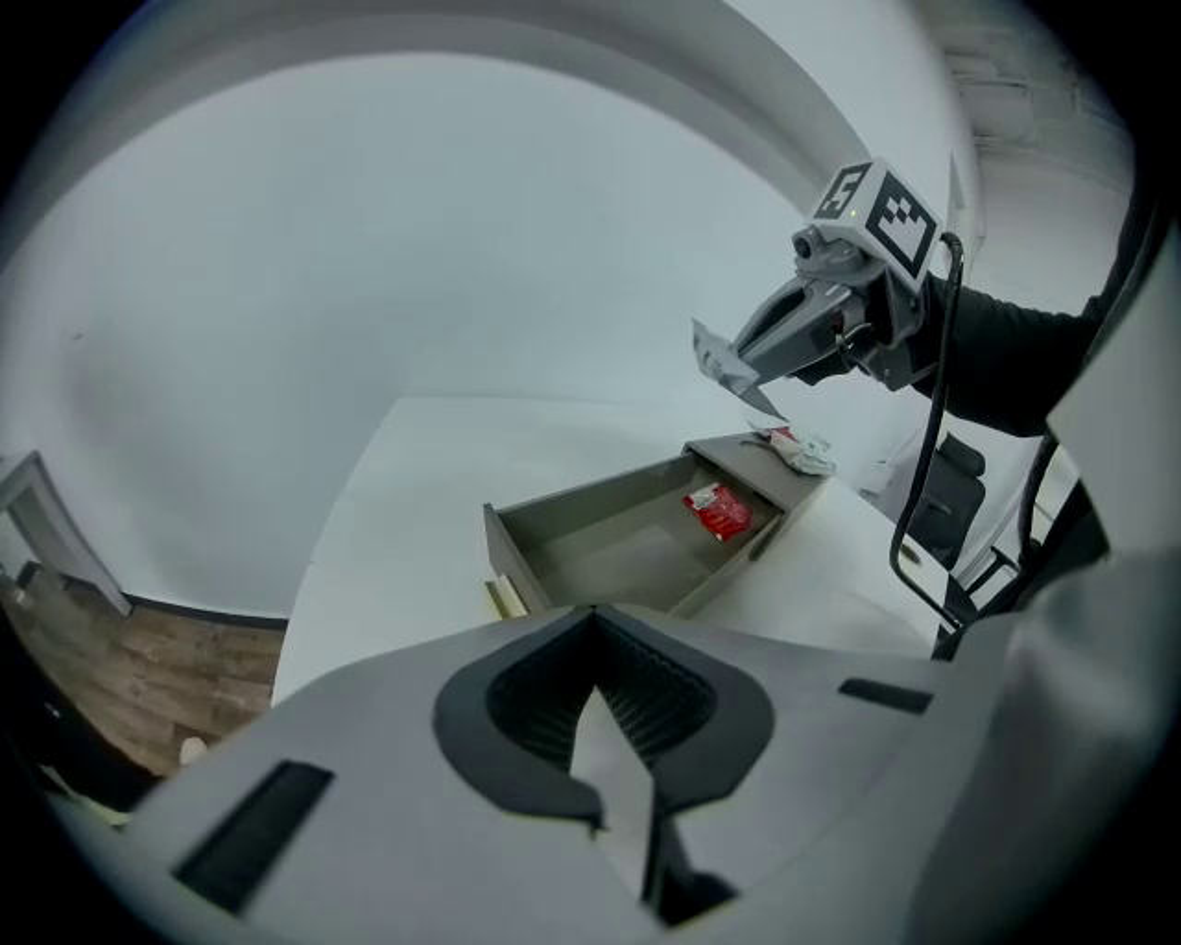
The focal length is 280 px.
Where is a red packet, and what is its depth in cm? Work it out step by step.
Pixel: (716, 508)
Edges: (698, 489), (741, 532)
Apparent size = sqrt((741 - 698)^2 + (532 - 489)^2) = 61 px
True size ≈ 6.0 cm
Distance = focal length * true size / apparent size = 280 * 6.0 / 61 = 27.5 cm
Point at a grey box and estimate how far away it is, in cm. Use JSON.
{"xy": [589, 502], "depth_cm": 21.5}
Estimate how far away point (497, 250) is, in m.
0.34
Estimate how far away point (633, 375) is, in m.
0.54
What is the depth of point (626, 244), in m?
0.39
